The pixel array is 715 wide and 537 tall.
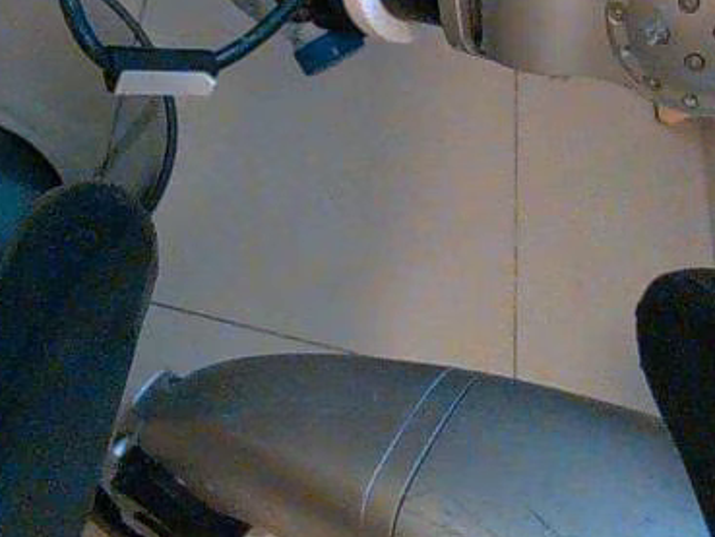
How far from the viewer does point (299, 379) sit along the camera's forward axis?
341 millimetres

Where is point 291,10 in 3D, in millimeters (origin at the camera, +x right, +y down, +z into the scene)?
(-22, -88, 267)

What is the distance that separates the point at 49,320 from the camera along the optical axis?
0.070 m

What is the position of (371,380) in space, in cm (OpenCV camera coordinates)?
(0.5, 4.4, 31.9)

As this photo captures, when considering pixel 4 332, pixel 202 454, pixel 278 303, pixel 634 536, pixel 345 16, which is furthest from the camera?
pixel 278 303

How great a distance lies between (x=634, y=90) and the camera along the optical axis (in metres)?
0.235

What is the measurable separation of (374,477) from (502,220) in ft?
2.462

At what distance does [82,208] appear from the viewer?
3.51 inches

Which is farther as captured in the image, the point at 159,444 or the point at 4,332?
the point at 159,444

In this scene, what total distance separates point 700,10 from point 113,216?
0.175 meters

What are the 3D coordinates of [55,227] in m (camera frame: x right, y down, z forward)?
(-0.033, -0.004, 0.085)

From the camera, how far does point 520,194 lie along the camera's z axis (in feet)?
3.364

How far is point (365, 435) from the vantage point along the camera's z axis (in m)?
0.296

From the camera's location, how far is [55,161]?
73.1cm

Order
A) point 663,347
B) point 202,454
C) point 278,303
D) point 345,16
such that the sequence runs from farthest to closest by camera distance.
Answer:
point 278,303
point 202,454
point 345,16
point 663,347

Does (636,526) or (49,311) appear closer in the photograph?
(49,311)

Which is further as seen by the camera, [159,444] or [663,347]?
[159,444]

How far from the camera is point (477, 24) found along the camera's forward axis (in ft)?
0.837

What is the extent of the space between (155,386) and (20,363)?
0.386 metres

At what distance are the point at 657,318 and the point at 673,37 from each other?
0.138 metres

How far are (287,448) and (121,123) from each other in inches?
16.24

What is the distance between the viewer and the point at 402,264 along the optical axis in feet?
3.012

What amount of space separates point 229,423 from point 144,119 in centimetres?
34.0
